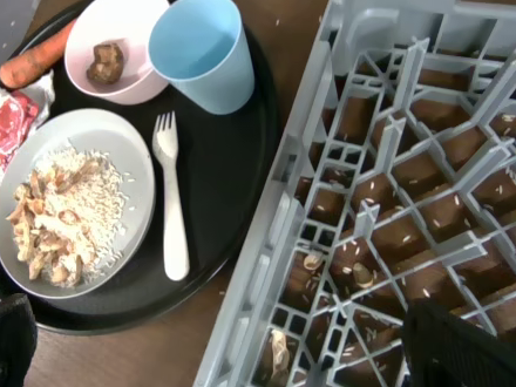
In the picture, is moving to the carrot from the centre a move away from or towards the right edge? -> away from
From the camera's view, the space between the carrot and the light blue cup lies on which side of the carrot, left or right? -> right
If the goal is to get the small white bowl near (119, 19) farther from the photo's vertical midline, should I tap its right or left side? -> right
